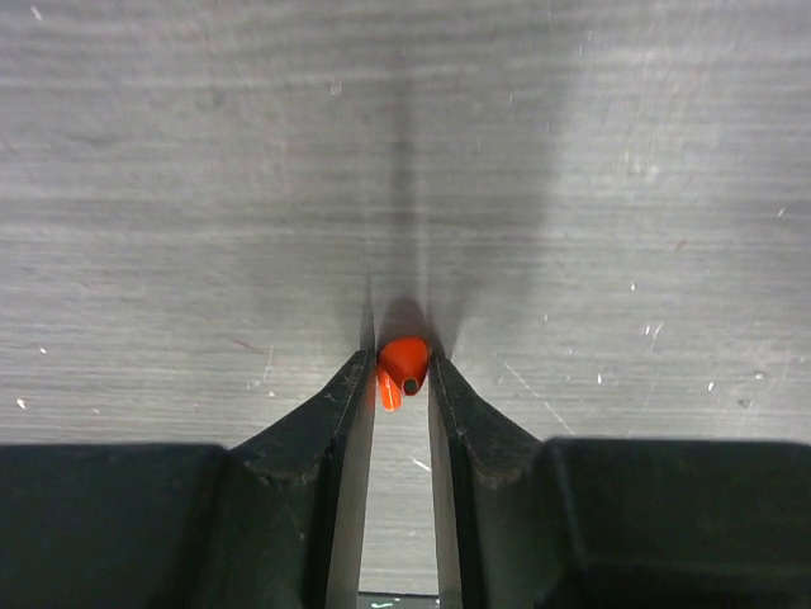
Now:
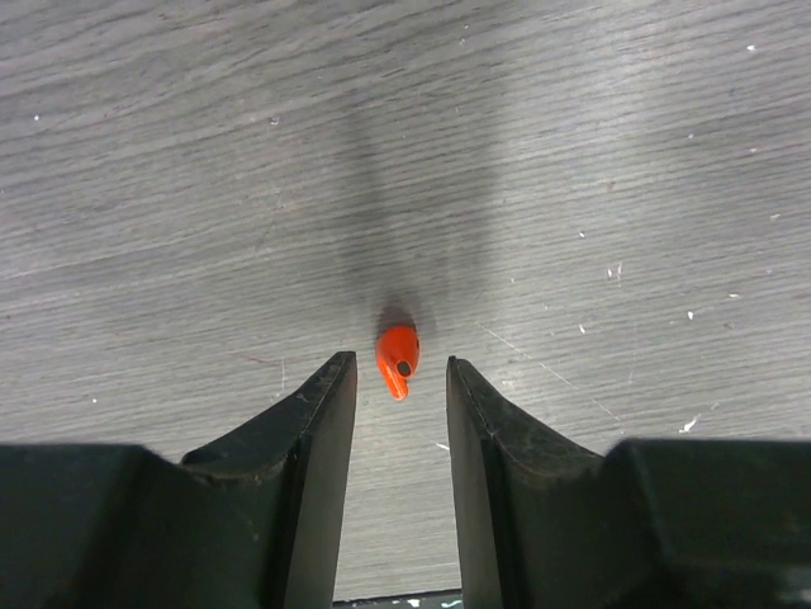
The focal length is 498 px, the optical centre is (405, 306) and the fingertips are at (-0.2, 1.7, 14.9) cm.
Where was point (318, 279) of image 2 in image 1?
[336, 274]
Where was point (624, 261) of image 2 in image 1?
[665, 323]
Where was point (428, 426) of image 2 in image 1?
[411, 442]
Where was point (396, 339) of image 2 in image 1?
[405, 352]
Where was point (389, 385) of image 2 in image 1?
[383, 394]
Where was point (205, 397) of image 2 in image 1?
[174, 371]
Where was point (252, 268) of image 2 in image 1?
[264, 246]
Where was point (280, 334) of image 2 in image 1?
[277, 322]
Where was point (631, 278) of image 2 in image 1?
[666, 340]
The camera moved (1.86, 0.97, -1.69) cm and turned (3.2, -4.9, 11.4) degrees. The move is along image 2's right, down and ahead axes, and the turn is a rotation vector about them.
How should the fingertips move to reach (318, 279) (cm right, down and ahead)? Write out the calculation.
Same point in image 1: (336, 274)
Lens distortion: small
Without the rotation = (336, 274) rotated by (-3.2, 4.9, -11.4) degrees = (377, 312)
Parallax in x = 377 − 318 = 59 px
Pixels from centre = 377 − 405 = -28 px
Depth = (focal length × move right − pixels from centre × move ahead) ÷ parallax = (498 × 1.86 − (-28) × (-1.69)) ÷ 59 = (926.28 − 47.32) ÷ 59 = 878.96 ÷ 59 = 14.9 cm
Right of the camera = (x − centre x) × depth ÷ focal length = (318 − 405) × 14.9 ÷ 498 = -2.6 cm
Down from the camera = (y − centre y) × depth ÷ focal length = (279 − 306) × 14.9 ÷ 498 = -0.8 cm
Offset = (right, down, depth) − fingertips = (-2.6, -0.8, 14.9) − (-0.2, 1.7, 14.9) = (-2.4, -2.5, 0.0) cm
Is that point where the fingertips would close? no
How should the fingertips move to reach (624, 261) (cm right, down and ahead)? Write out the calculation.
Same point in image 1: (665, 323)
Lens distortion: small
Without the rotation = (665, 323) rotated by (-3.2, 4.9, -11.4) degrees = (723, 293)
Parallax in x = 723 − 624 = 99 px
Pixels from centre = 723 − 405 = 318 px
Depth = (focal length × move right − pixels from centre × move ahead) ÷ parallax = (498 × 1.86 − 318 × (-1.69)) ÷ 99 = (926.28 − (-537.42)) ÷ 99 = 1463.7 ÷ 99 = 14.8 cm
Right of the camera = (x − centre x) × depth ÷ focal length = (624 − 405) × 14.8 ÷ 498 = 6.5 cm
Down from the camera = (y − centre y) × depth ÷ focal length = (261 − 306) × 14.8 ÷ 498 = -1.3 cm
Offset = (right, down, depth) − fingertips = (6.5, -1.3, 14.8) − (-0.2, 1.7, 14.9) = (6.7, -3.0, -0.1) cm
Is that point where the fingertips would close? no
